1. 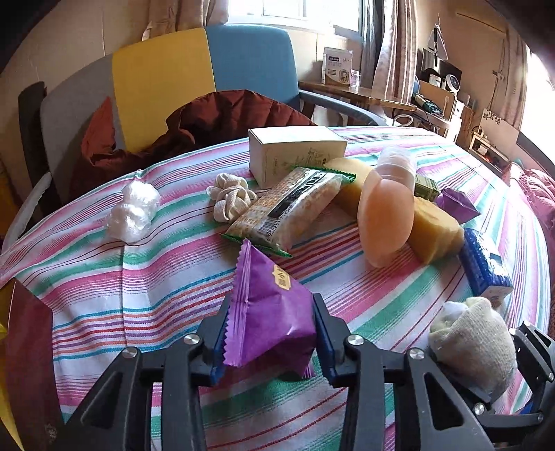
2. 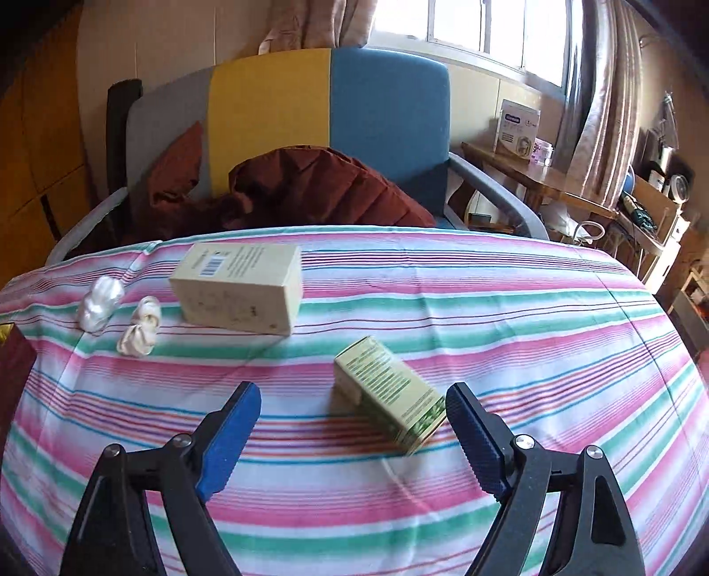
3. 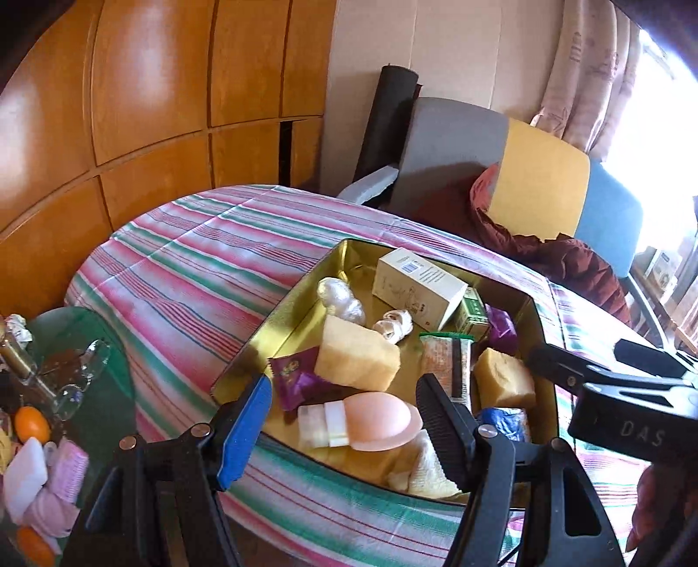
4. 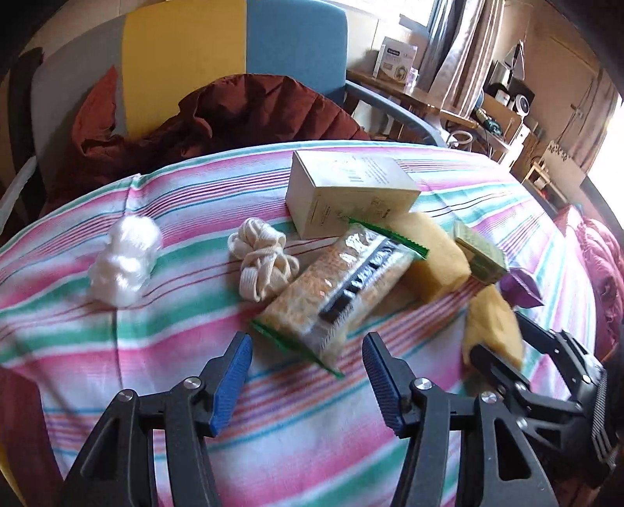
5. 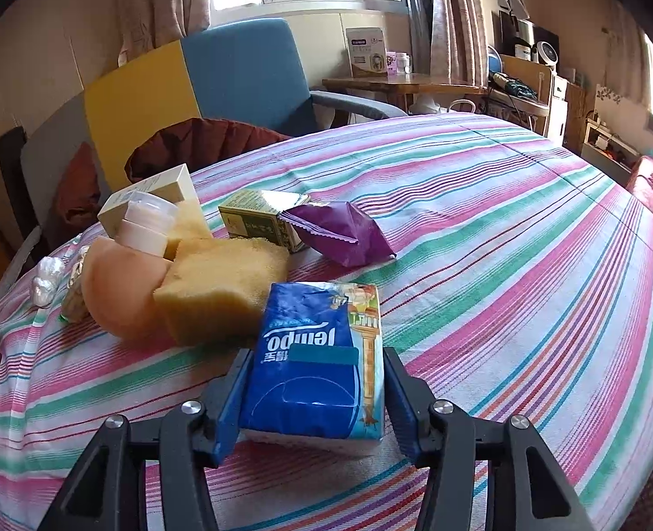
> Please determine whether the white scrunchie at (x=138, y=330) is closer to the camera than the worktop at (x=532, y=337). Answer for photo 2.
Yes.
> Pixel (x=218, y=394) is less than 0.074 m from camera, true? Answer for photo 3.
No.
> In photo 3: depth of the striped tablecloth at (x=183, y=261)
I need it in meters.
The image puts the striped tablecloth at (x=183, y=261) at a depth of 0.367 m.
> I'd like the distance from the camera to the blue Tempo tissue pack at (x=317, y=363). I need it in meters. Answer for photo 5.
Looking through the camera, the blue Tempo tissue pack at (x=317, y=363) is about 0.097 m away.
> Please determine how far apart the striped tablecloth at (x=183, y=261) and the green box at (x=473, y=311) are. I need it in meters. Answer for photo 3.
Taking depth into account, the striped tablecloth at (x=183, y=261) and the green box at (x=473, y=311) are 0.420 m apart.
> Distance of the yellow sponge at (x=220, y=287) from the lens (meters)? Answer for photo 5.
The z-distance from the camera to the yellow sponge at (x=220, y=287) is 0.127 m.
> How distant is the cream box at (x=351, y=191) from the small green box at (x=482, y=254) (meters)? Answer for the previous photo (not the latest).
Going straight from the small green box at (x=482, y=254) to the cream box at (x=351, y=191) covers 0.141 m.
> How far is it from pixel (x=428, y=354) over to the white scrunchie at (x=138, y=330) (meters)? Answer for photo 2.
Measured point to point, pixel (x=428, y=354) and the white scrunchie at (x=138, y=330) are 0.229 m apart.
